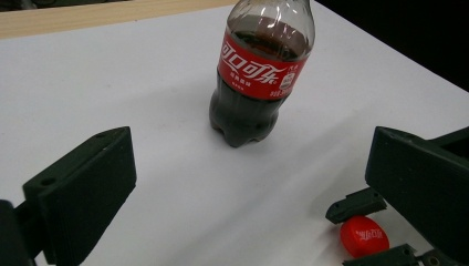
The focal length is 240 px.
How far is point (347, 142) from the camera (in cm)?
26.3
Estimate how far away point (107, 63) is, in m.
0.26
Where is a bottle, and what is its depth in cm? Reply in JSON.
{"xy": [269, 32], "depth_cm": 14.6}
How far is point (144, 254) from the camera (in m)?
0.15
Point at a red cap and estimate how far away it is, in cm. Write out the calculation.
Pixel: (364, 237)
Edge pixels: (342, 241), (381, 229)
Span in pixels = sqrt((381 - 342)^2 + (241 - 229)^2) = 41 px
True span ≈ 2.8 cm
Distance from the camera = focal length * true span / span in pixels = 240 * 2.8 / 41 = 16.4 cm
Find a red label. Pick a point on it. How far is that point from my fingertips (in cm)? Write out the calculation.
Where the fingertips would meet: pixel (256, 137), depth ≈ 11.2 cm
Red label: pixel (262, 78), depth ≈ 16.0 cm
Forward = object depth - fingertip depth = 16.0 - 11.2 = 4.8 cm
Right of the fingertips ≈ 0.9 cm
Down from the fingertips ≈ -3.9 cm
Total distance = sqrt(forward^2 + right^2 + down^2) = sqrt(4.8^2 + 0.9^2 + (-3.9)^2) = 6.2 cm
